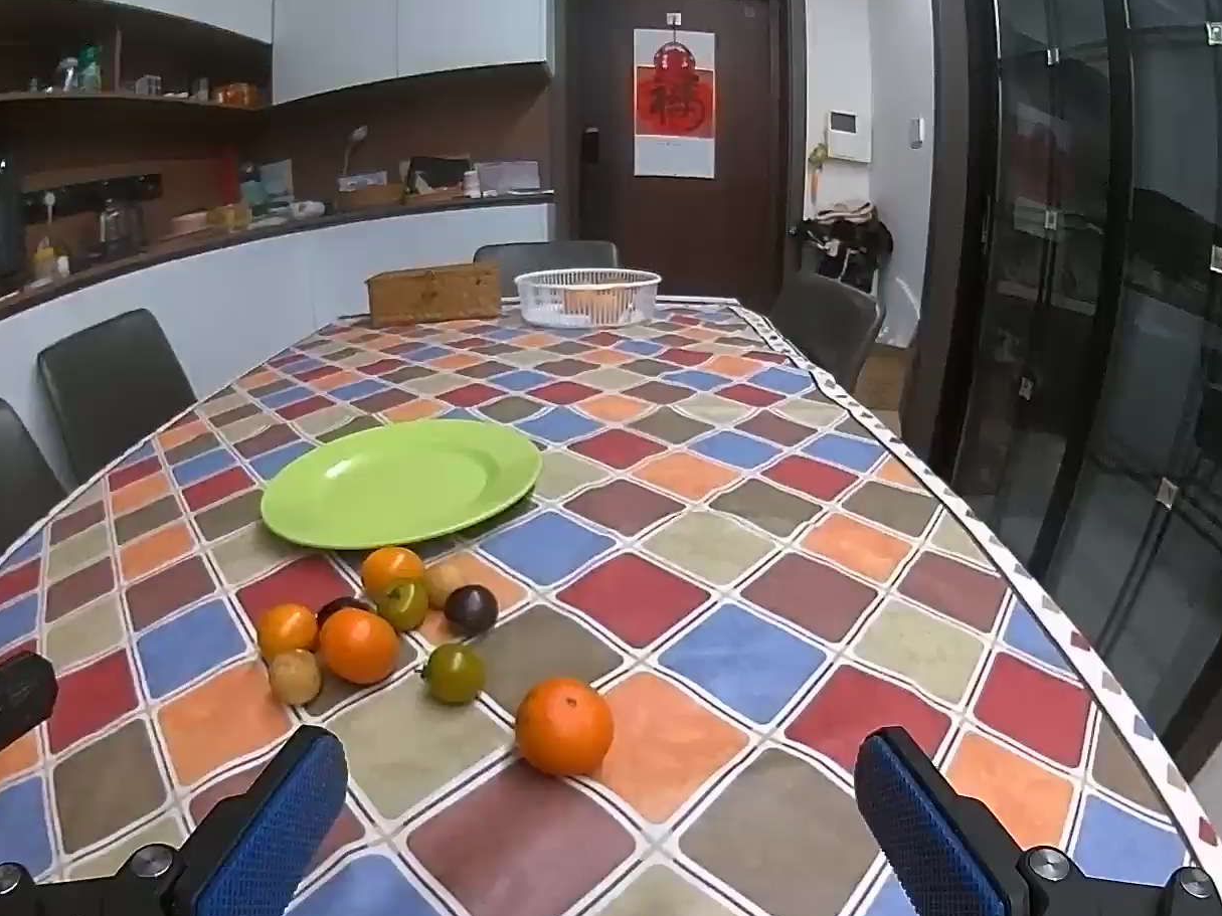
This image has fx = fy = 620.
**Question:** To drag the green plate seen at (x=393, y=485) across to the wicker box seen at (x=444, y=290), does it go up or down in the image?
**Answer:** up

**Question:** Hey, quick question: would the large round orange seen at (x=561, y=721) be narrow enough for the gripper if the fingers open to 7.5 cm? Write 1 for yes and 0 for no.
**Answer:** 1

**Question:** Which way, up or down in the image, would the large round orange seen at (x=561, y=721) have to slide to end up at the white basket seen at (x=555, y=299)?
**Answer:** up

**Question:** depth check: moving the large round orange seen at (x=561, y=721) to the green plate seen at (x=393, y=485), does it go closer to the camera or farther from it?
**Answer:** farther

**Question:** If someone dragged the white basket seen at (x=555, y=299) to the large round orange seen at (x=561, y=721), would that drag bring the object closer to the camera or farther from it?
**Answer:** closer

**Question:** The wicker box seen at (x=444, y=290) is where the large round orange seen at (x=561, y=721) needs to go. Does it have to move closer to the camera or farther from the camera?
**Answer:** farther

